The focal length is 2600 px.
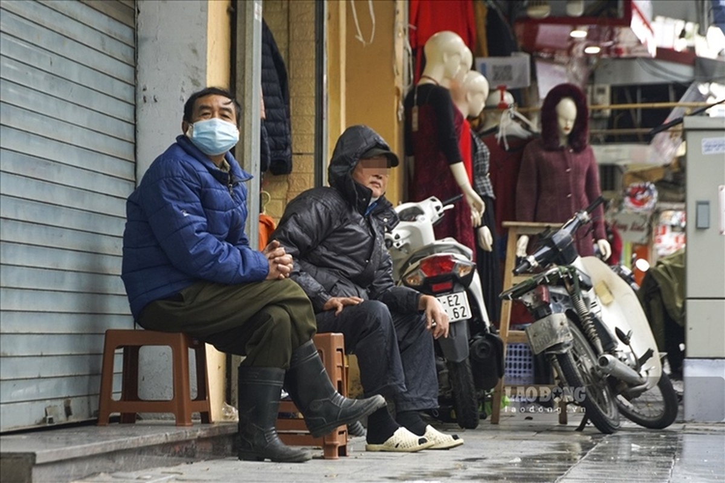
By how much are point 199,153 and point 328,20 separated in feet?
26.3

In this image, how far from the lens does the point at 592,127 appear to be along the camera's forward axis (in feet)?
125

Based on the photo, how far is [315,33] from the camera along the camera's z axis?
58.6ft

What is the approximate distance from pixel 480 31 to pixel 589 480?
16.7m

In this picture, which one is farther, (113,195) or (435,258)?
(435,258)

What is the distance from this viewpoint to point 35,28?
10773 mm

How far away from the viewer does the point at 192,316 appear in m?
10.6

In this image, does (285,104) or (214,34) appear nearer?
(214,34)

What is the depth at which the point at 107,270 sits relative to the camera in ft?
39.2

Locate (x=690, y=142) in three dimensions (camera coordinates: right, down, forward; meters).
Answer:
(2.17, -0.65, 17.12)

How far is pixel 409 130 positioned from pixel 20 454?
13.3 metres

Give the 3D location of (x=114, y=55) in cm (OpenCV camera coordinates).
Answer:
(-119, -89, 1244)

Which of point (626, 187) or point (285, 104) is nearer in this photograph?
point (285, 104)

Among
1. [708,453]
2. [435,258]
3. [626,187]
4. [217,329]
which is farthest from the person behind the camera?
[626,187]

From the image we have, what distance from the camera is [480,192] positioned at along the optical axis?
21359 mm

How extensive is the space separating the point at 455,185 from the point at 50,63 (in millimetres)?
9425

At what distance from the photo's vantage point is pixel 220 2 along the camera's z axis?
13.6 metres

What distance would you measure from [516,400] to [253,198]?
5738 millimetres

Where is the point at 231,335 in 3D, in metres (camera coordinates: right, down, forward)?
(-0.55, 0.39, 10.91)

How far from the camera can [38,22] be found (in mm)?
10820

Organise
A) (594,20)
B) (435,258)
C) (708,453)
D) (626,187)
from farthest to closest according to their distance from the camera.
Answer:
(626,187)
(594,20)
(435,258)
(708,453)

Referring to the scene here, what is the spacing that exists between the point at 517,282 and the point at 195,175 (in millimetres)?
6971

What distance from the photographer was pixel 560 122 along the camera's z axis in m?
22.1
